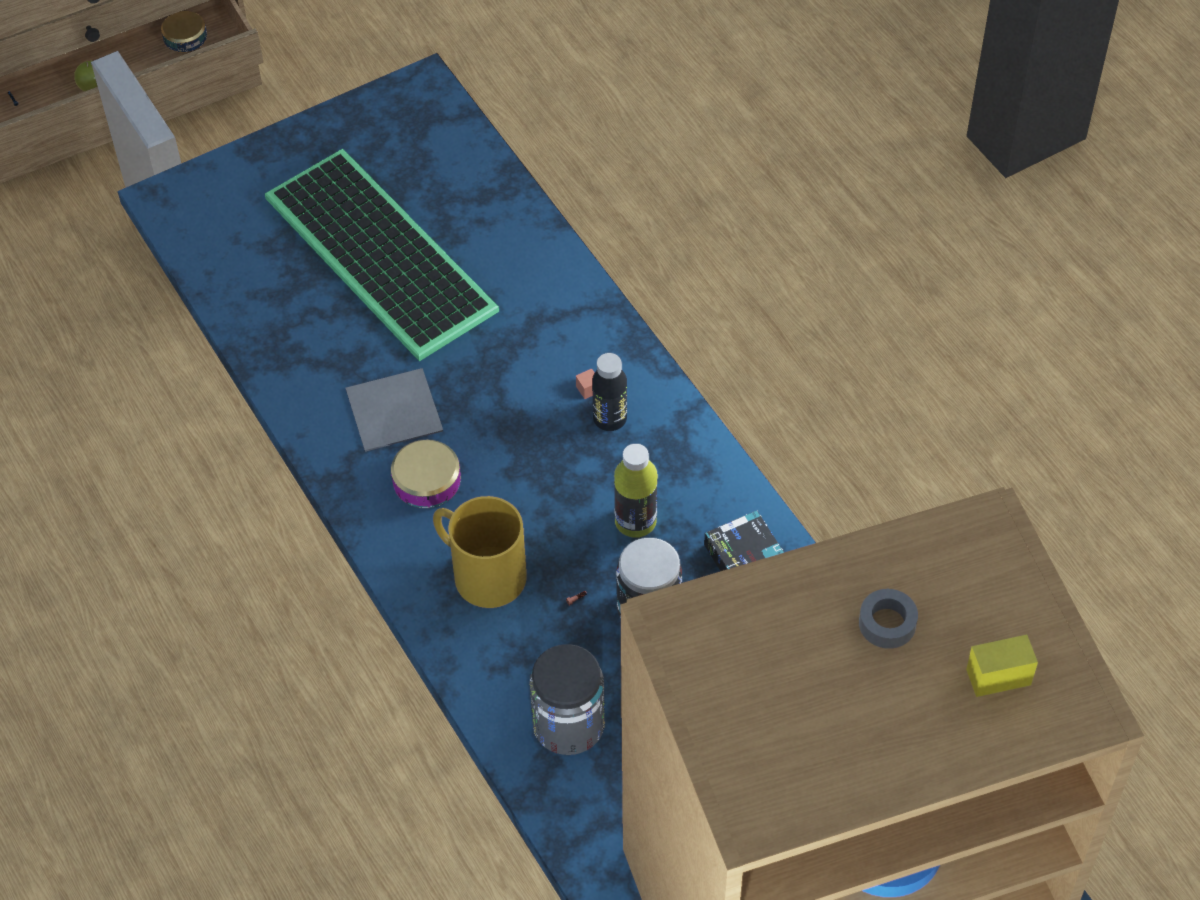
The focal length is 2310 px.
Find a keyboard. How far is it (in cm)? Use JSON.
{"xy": [382, 254], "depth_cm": 309.1}
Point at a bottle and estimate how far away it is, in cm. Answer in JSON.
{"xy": [635, 493], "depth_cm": 277.2}
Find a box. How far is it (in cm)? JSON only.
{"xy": [741, 542], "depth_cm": 281.3}
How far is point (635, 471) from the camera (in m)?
2.755
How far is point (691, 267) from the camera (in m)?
4.302
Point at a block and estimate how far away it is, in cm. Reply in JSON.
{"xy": [1001, 665], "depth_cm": 208.0}
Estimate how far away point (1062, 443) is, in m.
4.067
